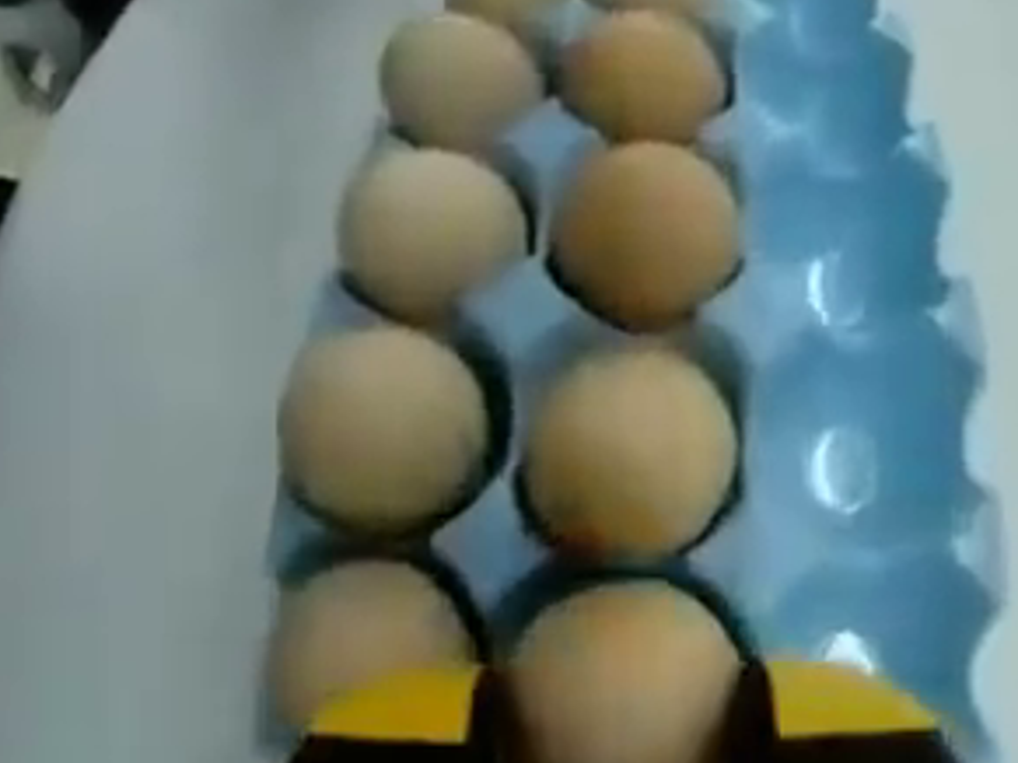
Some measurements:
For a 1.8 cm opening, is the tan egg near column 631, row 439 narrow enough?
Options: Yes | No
No
